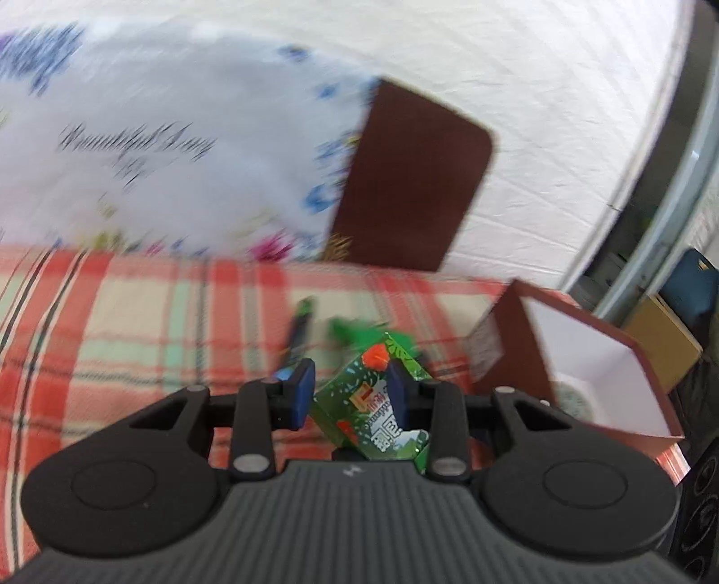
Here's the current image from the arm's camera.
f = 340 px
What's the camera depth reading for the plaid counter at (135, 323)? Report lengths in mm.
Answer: 237 mm.
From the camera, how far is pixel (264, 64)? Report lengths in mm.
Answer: 247 mm.
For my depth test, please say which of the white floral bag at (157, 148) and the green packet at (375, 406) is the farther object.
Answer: The white floral bag.
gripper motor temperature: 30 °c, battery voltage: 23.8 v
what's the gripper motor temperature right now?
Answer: the gripper motor is at 30 °c.
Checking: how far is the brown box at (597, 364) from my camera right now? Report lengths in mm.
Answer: 378 mm.
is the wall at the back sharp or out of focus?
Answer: a bit out of focus
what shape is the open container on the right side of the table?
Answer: it's a rectangular box with straight sides.
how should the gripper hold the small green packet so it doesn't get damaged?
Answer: pinch it gently by its edges and don't squeeze too hard.
